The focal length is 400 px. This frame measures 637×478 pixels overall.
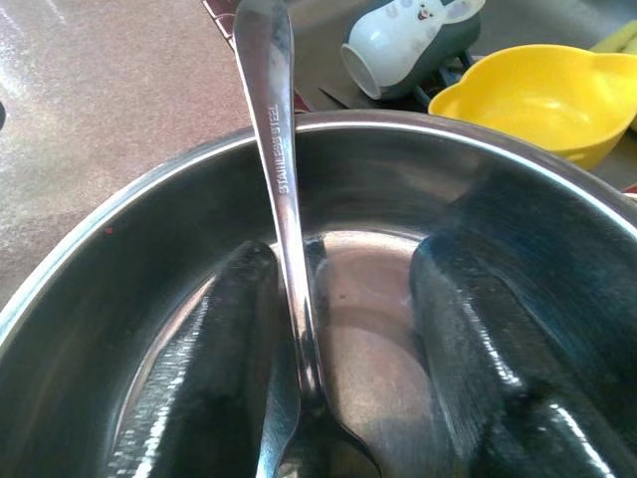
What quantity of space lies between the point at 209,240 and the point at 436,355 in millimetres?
68

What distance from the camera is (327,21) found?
0.408 metres

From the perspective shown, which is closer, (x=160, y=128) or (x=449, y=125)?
(x=449, y=125)

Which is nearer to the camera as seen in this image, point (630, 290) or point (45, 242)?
point (630, 290)

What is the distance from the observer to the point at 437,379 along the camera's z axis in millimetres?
82

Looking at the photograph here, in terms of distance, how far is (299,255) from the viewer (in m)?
0.095

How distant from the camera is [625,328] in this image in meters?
0.081

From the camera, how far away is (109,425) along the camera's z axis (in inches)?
4.00

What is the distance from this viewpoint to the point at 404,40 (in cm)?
30.4

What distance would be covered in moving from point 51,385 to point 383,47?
0.991ft

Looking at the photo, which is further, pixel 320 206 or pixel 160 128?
pixel 160 128

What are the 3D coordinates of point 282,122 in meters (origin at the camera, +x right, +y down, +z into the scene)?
(-0.009, -0.028, 0.101)

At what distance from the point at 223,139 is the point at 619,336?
10.0 centimetres

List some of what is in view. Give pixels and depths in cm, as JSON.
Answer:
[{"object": "stainless steel spoon", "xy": [284, 210], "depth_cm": 9.6}, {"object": "shiny round steel bowl", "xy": [119, 228], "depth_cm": 9.9}]

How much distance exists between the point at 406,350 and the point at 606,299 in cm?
4.6

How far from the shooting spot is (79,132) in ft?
0.539

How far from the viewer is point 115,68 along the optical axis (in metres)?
0.183

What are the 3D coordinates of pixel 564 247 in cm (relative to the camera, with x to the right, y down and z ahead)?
(5.6, 0.3, 9.0)
